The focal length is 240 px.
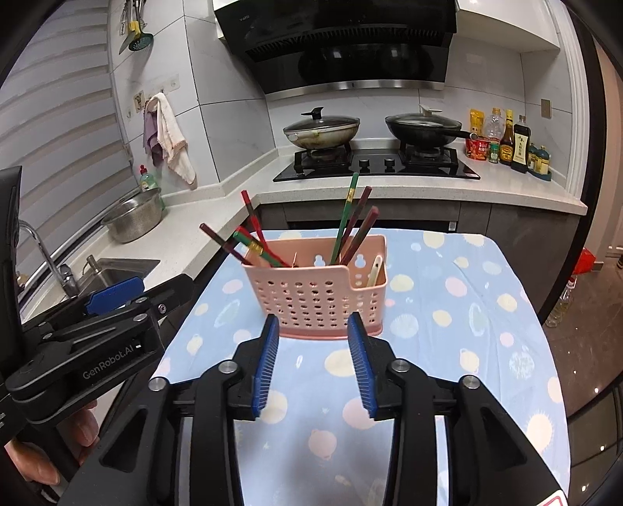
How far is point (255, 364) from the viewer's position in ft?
0.27

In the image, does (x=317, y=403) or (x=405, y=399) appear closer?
(x=405, y=399)

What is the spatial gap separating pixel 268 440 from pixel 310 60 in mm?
1241

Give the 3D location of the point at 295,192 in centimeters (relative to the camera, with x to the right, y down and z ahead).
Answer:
(-5.6, -22.0, 74.5)

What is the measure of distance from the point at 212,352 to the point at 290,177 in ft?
2.18

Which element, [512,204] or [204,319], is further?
[512,204]

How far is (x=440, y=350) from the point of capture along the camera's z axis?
301mm

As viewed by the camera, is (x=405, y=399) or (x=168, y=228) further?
(x=168, y=228)

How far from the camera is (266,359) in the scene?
90 millimetres

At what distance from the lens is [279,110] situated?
1.09m

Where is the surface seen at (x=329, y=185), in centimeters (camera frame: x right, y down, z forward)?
(5.3, -24.1, 73.5)

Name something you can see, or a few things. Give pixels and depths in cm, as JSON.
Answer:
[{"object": "pale spoon", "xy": [374, 271], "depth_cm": 33.6}]

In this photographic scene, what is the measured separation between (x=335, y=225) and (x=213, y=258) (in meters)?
0.41

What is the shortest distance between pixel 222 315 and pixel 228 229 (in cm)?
28.8

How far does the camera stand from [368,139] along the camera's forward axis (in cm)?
109.0

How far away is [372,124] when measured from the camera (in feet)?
3.44

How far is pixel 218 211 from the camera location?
0.71 m

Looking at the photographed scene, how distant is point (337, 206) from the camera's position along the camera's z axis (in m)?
0.75
